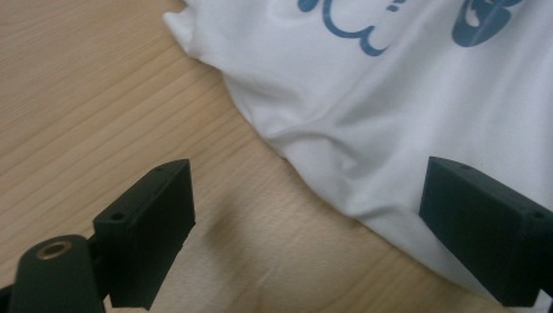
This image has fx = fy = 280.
How far does the point at (x=508, y=210) lie from the point of view of this shot?
6.3 centimetres
depth of the point at (x=1, y=111)
15.3 centimetres
What's the front-to-back distance from the point at (x=492, y=261) to the point at (x=30, y=35), relative to the camera?
10.6 centimetres
Of the point at (x=538, y=252) and the point at (x=68, y=134), which sits deeper in the scene?
the point at (x=68, y=134)
Distance from the point at (x=492, y=261) to the point at (x=30, y=35)?
25.1 centimetres
Need depth of the point at (x=185, y=153) from the camera.
12.7 centimetres
Based on this photo, what's the distance between the point at (x=508, y=210) and the point at (x=185, y=153)?
11.4 centimetres
